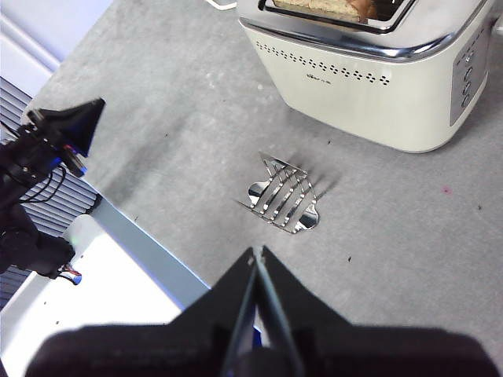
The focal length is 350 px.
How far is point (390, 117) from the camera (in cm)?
37.1
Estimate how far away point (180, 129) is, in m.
0.62
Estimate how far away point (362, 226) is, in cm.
42.3
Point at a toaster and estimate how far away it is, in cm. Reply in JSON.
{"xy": [397, 78], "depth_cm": 31.2}
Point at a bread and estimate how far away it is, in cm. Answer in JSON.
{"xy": [341, 12], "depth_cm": 32.3}
